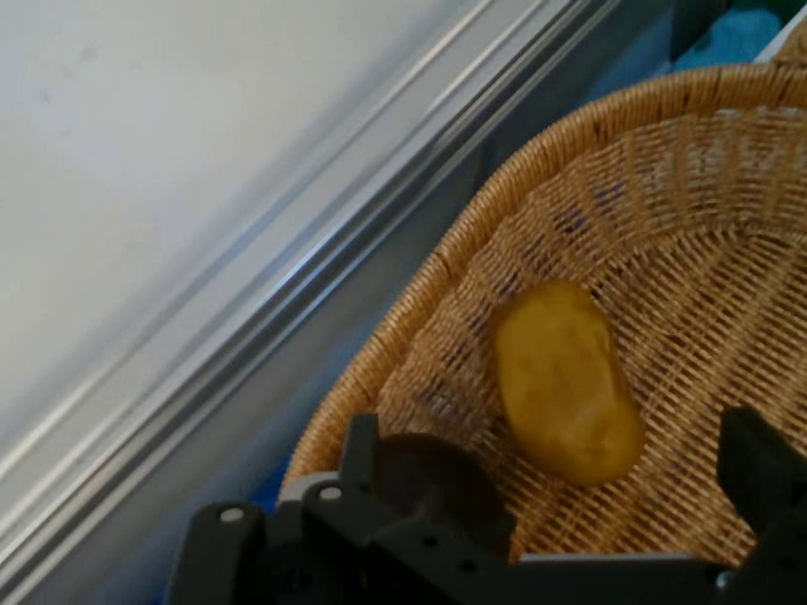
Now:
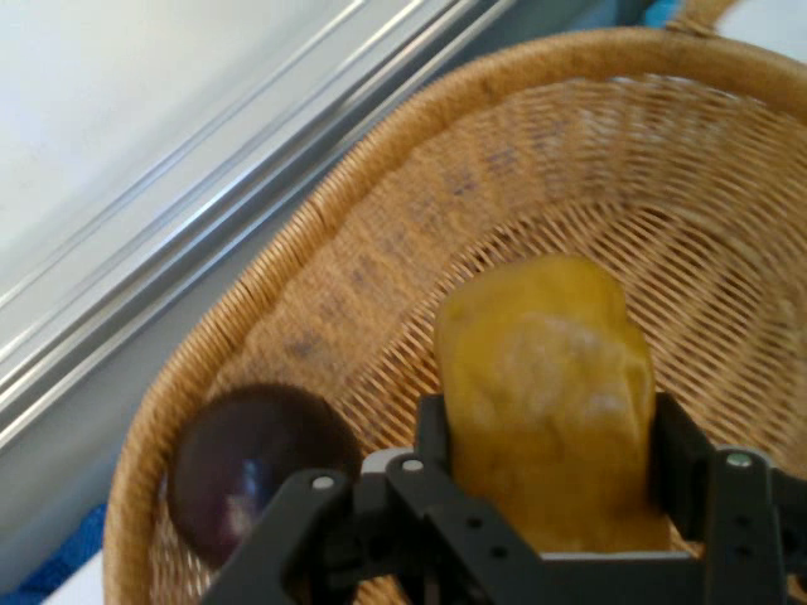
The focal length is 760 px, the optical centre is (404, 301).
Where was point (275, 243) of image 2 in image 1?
[406, 296]
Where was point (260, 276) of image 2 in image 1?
[393, 329]
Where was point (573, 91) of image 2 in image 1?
[681, 126]
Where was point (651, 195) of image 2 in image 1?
[764, 222]
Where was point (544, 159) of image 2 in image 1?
[652, 192]
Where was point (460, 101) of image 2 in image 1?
[573, 144]
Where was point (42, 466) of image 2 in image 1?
[156, 516]
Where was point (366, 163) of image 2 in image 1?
[486, 211]
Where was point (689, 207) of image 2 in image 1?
[803, 231]
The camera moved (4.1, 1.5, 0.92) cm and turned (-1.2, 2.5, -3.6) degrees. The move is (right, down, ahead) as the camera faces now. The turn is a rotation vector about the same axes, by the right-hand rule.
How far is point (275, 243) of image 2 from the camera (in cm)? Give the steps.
In image 1: (406, 296)
Lens distortion: small
Corrected for the turn = (406, 296) rotated by (1.2, -2.5, 3.6) degrees = (374, 279)
Shift in x = 374 - 275 = 99 px
Pixels from centre = 374 - 404 = -30 px
Depth = (focal length · move right - pixels from centre · move ahead) / shift = (760 · 4.1 - (-30) · 0.92) / 99 = (3116 - (-27.6)) / 99 = 3143.6 / 99 = 31.8 cm
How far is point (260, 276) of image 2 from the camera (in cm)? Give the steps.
In image 1: (393, 329)
Lens distortion: small
Corrected for the turn = (393, 329) rotated by (1.2, -2.5, 3.6) degrees = (359, 311)
Shift in x = 359 - 260 = 99 px
Pixels from centre = 359 - 404 = -45 px
Depth = (focal length · move right - pixels from centre · move ahead) / shift = (760 · 4.1 - (-45) · 0.92) / 99 = (3116 - (-41.4)) / 99 = 3157.4 / 99 = 31.9 cm
